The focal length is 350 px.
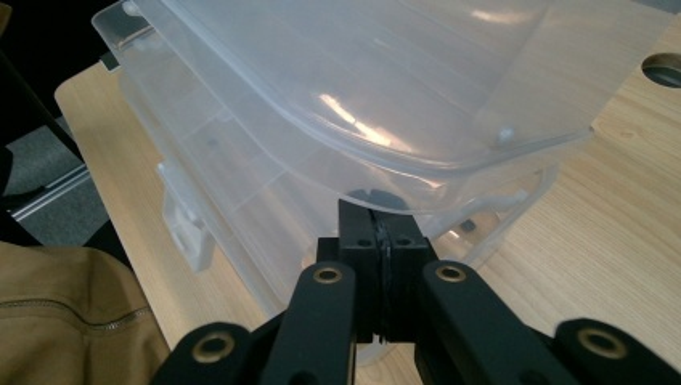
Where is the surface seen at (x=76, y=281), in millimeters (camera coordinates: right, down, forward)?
(-236, 79, 310)

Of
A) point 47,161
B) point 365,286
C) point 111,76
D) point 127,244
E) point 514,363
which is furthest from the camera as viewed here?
point 47,161

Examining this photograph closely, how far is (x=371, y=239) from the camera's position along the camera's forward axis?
84mm

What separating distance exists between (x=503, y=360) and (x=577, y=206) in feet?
0.954

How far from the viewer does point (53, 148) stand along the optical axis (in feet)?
4.458

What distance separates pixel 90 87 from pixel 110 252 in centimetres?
23.6

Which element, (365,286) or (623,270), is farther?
(623,270)

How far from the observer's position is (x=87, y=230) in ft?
3.685

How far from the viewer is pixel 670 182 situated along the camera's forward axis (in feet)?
0.920

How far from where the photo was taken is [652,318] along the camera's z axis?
0.235m

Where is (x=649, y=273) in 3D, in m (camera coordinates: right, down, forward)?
(0.224, 0.058, 0.249)

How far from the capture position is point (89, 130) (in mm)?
431

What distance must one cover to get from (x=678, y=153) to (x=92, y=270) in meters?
0.545

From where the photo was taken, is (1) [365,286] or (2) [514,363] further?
(1) [365,286]

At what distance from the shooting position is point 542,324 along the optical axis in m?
0.243

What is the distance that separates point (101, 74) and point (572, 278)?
1.993 ft

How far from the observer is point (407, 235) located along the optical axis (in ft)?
0.285
